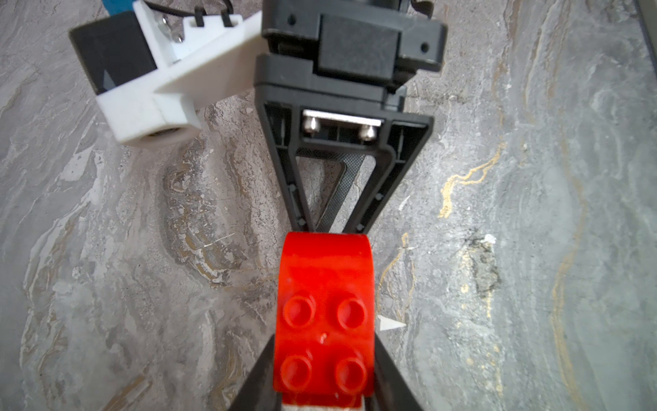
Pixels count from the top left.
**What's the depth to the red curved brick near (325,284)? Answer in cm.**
About 7.3 cm from the camera.

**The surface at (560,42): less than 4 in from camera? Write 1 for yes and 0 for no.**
0

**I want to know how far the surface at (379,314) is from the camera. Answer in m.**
Approximately 0.166 m.

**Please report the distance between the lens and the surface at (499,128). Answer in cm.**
The camera is 18.2 cm from the surface at (499,128).

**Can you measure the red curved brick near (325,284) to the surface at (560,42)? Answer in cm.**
27.4 cm or so.

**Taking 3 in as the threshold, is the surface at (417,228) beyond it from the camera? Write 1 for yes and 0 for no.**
1

